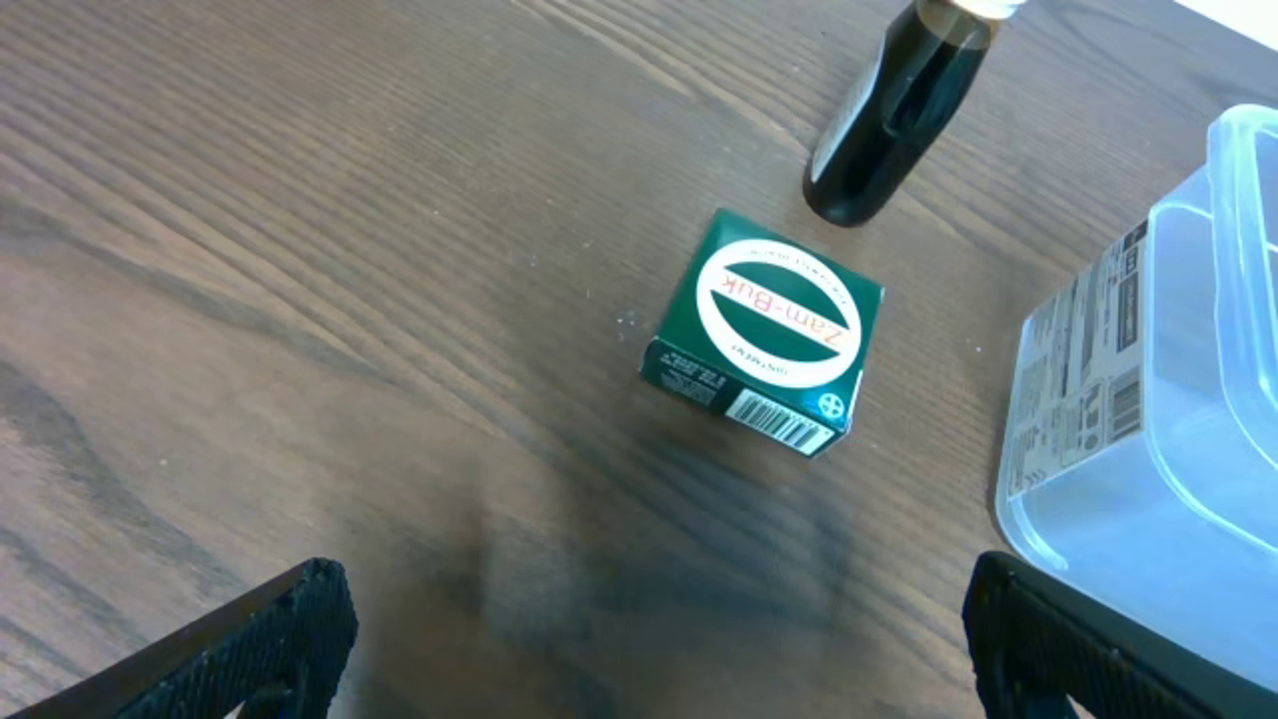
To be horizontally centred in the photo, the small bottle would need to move left.
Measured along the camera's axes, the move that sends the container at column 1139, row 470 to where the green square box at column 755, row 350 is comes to 8.7 cm to the left, 3.0 cm up and 4.1 cm forward.
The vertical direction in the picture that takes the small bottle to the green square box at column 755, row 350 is down.
